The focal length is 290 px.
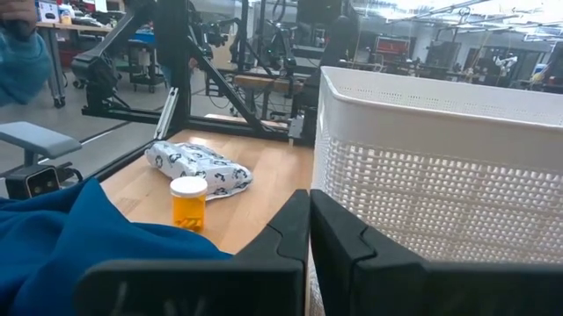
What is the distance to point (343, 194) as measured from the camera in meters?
0.17

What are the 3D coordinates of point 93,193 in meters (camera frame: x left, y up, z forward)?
(0.134, -0.025, 0.203)

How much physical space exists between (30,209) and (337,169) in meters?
0.25

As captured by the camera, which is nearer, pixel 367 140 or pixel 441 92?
pixel 367 140

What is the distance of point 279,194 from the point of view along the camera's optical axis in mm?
487

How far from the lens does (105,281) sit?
33 millimetres

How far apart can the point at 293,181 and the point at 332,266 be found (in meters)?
0.47

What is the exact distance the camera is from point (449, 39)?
3233 millimetres

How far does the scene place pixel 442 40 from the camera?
127.57 inches

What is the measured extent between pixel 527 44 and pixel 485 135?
4.12m

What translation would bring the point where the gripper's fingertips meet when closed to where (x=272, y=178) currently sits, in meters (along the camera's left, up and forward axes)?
(0.026, -0.019, 0.433)

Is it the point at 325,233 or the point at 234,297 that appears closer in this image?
the point at 234,297

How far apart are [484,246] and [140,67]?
4.94 m

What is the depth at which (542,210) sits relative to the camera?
0.508 feet

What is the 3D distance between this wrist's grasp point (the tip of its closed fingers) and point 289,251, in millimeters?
49

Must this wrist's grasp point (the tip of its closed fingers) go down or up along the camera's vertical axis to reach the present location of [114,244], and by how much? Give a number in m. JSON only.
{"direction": "down", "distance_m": 0.031}

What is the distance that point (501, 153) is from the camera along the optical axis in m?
0.14

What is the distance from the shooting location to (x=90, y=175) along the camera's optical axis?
476mm

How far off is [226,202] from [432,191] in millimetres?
337

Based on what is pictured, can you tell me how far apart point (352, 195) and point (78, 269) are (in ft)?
0.49

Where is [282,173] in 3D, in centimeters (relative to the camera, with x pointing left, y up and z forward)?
(-0.5, -2.9, 56.8)

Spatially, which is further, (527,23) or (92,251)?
(527,23)

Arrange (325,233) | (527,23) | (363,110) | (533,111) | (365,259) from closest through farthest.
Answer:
(365,259) → (325,233) → (363,110) → (533,111) → (527,23)

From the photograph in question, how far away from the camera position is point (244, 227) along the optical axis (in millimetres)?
390

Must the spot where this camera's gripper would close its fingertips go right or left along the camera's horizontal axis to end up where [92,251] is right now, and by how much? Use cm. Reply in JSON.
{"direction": "left", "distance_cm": 11.1}

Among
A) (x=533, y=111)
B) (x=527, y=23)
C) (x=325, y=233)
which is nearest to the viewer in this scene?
(x=325, y=233)

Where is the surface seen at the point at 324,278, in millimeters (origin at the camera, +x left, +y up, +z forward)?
(-13, -35, 82)
